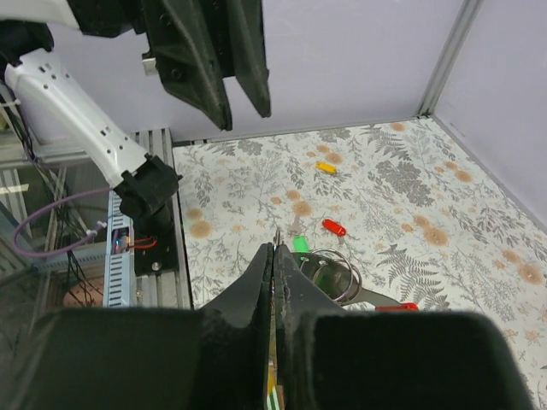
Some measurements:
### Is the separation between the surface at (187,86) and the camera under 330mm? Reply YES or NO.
YES

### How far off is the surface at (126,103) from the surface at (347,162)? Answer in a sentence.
That's roughly 515mm.

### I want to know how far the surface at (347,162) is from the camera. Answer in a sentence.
It's about 777mm away.

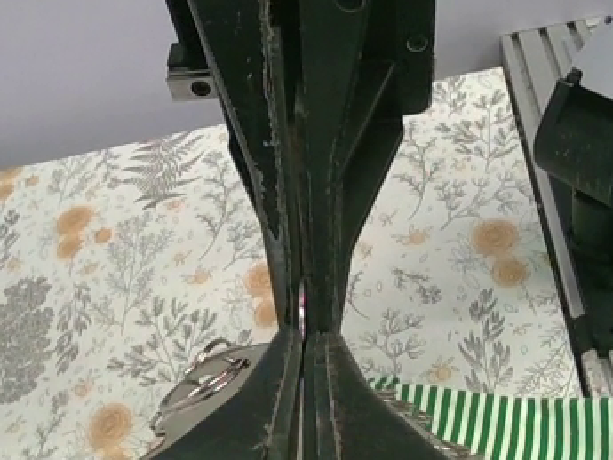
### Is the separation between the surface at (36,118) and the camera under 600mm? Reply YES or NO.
NO

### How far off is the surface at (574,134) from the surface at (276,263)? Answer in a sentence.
That's roughly 353mm.

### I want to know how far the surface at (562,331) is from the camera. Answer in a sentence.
It's about 505mm away.

